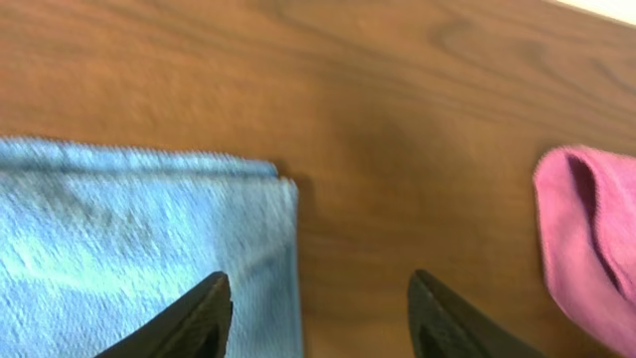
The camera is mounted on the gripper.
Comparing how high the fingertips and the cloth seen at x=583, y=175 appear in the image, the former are lower.
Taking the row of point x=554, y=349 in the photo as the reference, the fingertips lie above it.
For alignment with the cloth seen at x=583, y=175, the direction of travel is right.
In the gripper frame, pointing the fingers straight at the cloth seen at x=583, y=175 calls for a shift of 19 centimeters to the right and 2 centimeters down.
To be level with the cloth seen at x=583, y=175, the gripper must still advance 14 centimeters.
